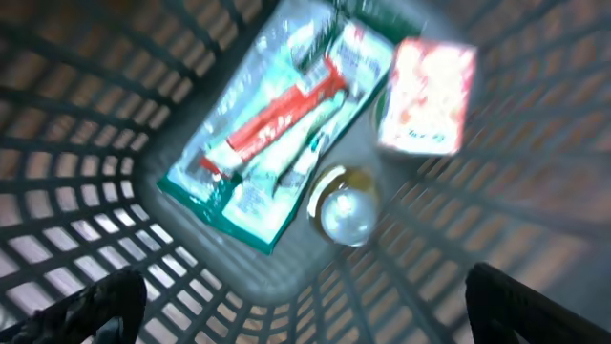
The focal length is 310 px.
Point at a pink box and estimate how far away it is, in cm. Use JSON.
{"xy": [427, 96], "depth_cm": 21.7}
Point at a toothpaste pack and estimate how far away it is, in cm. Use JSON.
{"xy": [272, 143], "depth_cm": 30.8}
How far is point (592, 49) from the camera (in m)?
0.20
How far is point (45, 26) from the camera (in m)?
0.15
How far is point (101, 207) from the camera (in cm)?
26.3
